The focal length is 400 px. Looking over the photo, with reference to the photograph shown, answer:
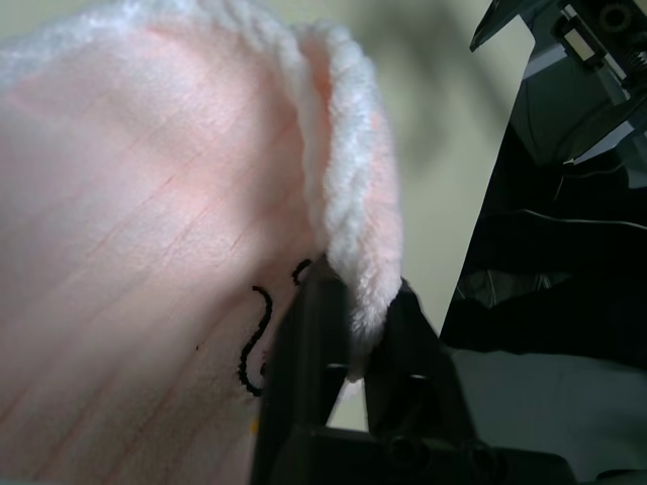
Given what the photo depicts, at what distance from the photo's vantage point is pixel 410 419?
0.084m

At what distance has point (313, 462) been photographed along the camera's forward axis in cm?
5.6

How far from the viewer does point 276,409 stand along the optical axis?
7.4 centimetres

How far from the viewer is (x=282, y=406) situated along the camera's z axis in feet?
0.241
